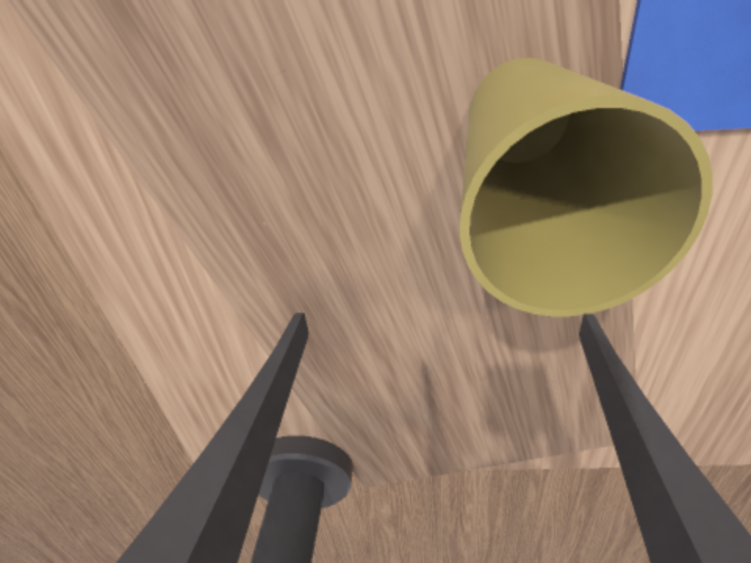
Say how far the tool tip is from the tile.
Approximately 20.2 centimetres.
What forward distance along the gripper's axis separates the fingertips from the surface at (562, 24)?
Approximately 14.1 centimetres.
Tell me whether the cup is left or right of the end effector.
Right.
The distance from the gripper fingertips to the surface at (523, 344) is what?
Approximately 21.4 centimetres.
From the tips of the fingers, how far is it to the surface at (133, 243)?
Approximately 23.7 centimetres.
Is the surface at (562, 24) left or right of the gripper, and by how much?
Right by 5.3 centimetres.
